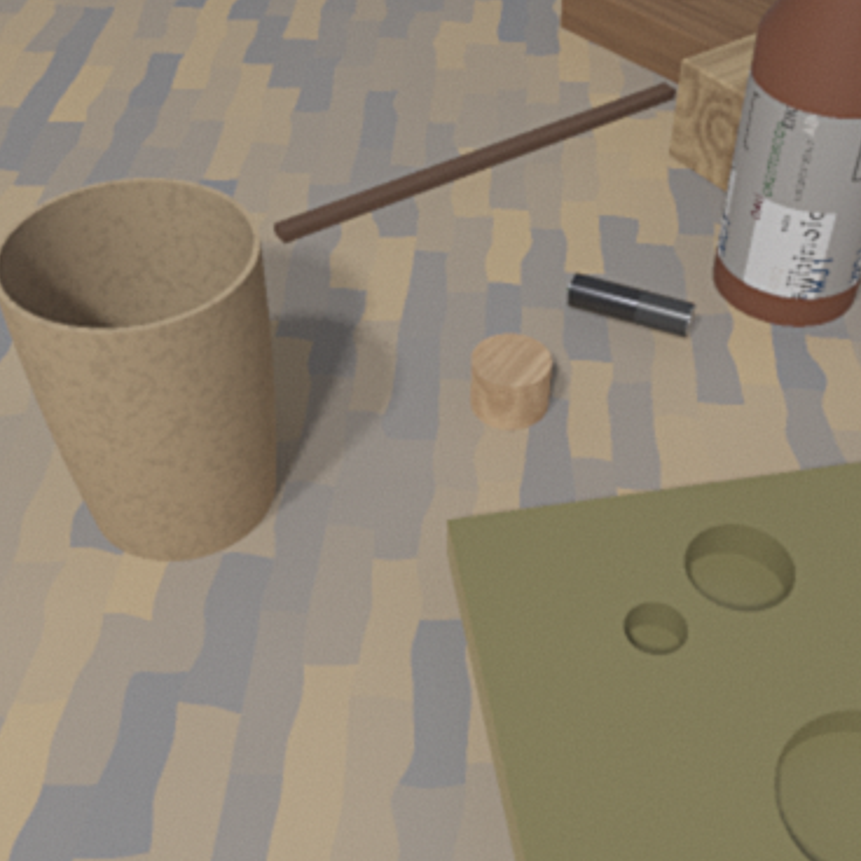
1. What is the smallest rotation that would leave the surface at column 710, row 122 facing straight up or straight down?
about 90 degrees
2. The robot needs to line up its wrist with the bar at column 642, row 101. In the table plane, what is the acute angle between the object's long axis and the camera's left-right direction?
about 34 degrees
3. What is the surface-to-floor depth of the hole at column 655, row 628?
about 1.2 cm
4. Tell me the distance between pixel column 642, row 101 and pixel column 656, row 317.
about 17.7 cm
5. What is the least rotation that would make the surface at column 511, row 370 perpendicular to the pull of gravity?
about 0 degrees
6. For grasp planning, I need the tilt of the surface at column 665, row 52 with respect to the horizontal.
about 90 degrees
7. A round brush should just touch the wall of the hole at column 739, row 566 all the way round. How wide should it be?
about 3.4 cm
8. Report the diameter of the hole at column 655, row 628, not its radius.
about 1.9 cm
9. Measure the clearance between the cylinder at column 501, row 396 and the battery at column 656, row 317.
about 4.4 cm
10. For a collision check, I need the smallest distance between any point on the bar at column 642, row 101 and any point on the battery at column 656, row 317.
about 9.7 cm
